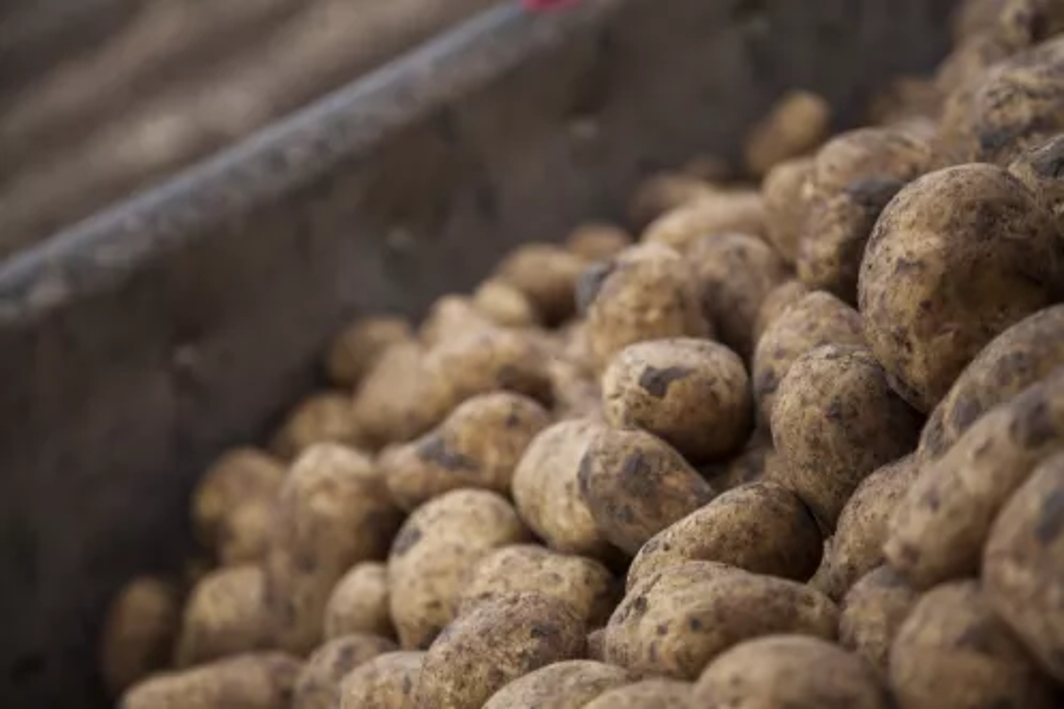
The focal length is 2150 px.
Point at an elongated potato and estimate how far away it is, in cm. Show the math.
Position in the image: (739, 536)
Opposite edges: (641, 549), (816, 525)
Size in pixels = √((816 − 641)² + (549 − 525)²) = 177 px
Real size ≈ 7.2 cm
Distance = focal length × real size / size in pixels = 2150 × 7.2 / 177 = 87.5 cm
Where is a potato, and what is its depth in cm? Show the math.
Position in the image: (707, 617)
Opposite edges: (606, 632), (827, 598)
Size in pixels = √((827 − 606)² + (632 − 598)²) = 224 px
Real size ≈ 8.3 cm
Distance = focal length × real size / size in pixels = 2150 × 8.3 / 224 = 79.7 cm
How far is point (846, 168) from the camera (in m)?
1.05
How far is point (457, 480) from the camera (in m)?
1.10
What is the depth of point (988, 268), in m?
0.82
